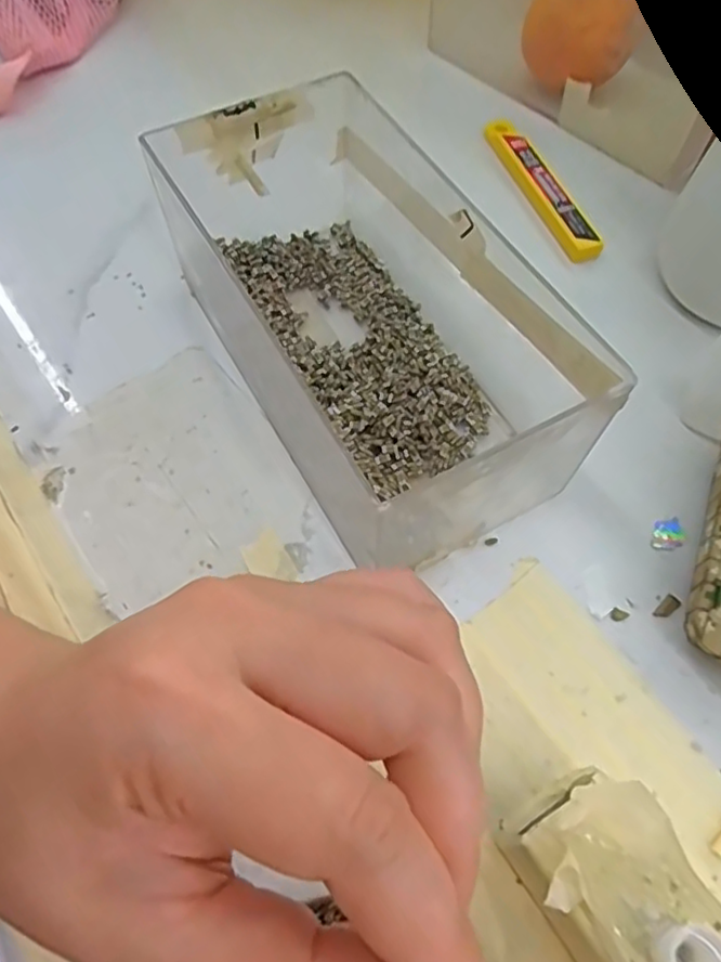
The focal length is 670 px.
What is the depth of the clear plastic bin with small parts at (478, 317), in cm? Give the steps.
Edge pixels: (265, 94), (519, 516)
Physical size: about 19.1 cm
Size in the image = sqrt((519 - 265)^2 + (516 - 94)^2) = 493 px
Distance = focal length * physical size / size in the image = 670 * 19.1 / 493 = 26.0 cm
